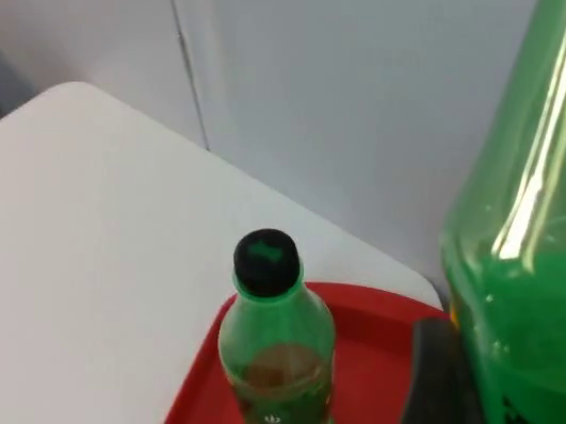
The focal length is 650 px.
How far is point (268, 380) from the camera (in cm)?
32.7
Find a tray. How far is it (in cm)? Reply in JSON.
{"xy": [373, 318], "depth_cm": 52.1}
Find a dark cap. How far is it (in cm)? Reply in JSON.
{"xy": [267, 254], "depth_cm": 29.0}
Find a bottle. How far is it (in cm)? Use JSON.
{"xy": [275, 338], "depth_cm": 31.5}
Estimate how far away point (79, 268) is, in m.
0.593
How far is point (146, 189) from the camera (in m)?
0.659
